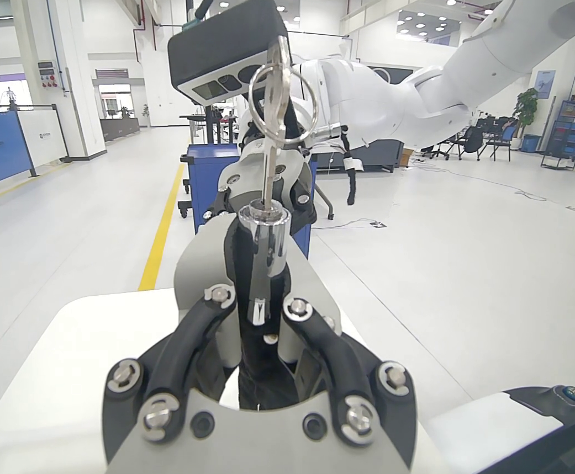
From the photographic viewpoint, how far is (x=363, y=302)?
5.126 feet

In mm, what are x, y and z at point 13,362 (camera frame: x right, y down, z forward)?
(-1174, 544, 950)

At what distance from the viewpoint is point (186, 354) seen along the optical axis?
70 millimetres

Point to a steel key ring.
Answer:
[283, 104]

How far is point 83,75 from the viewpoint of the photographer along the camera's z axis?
4613 millimetres

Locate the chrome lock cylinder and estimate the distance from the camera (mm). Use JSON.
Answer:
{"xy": [270, 232], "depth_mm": 102}

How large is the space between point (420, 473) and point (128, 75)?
8492mm

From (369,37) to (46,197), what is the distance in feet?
24.927

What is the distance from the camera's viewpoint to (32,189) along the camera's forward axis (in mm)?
3170

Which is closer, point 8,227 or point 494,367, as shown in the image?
point 494,367

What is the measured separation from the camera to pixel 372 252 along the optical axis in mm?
2110

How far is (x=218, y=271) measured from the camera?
0.321ft

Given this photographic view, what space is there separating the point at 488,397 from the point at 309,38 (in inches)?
315.56

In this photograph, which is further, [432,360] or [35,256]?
[35,256]

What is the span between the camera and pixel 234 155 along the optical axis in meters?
1.222

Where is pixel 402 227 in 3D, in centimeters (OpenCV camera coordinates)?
(106.0, -9.1, 254.7)

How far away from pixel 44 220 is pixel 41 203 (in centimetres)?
63.9

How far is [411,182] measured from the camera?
12.820 feet

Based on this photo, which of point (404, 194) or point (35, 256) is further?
point (404, 194)
